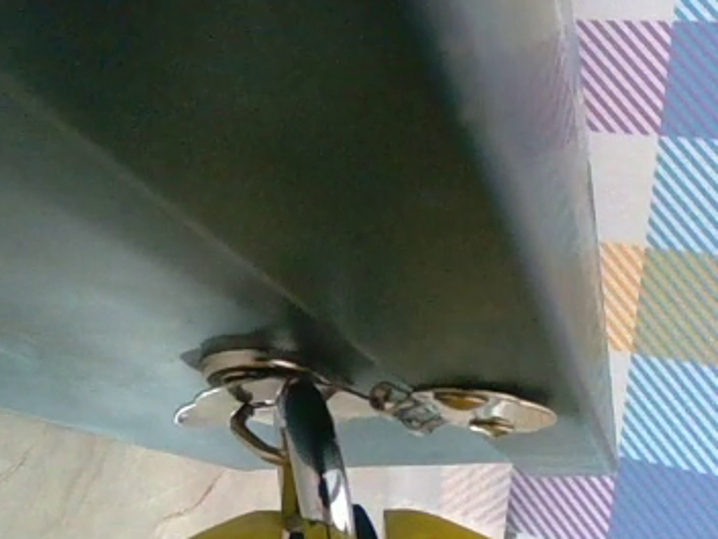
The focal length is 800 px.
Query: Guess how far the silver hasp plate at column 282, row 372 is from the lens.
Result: 0.093 m
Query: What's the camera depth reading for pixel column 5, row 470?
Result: 0.146 m
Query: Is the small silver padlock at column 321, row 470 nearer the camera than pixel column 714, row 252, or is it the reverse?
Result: The small silver padlock at column 321, row 470
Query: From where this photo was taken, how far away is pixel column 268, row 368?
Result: 0.092 m
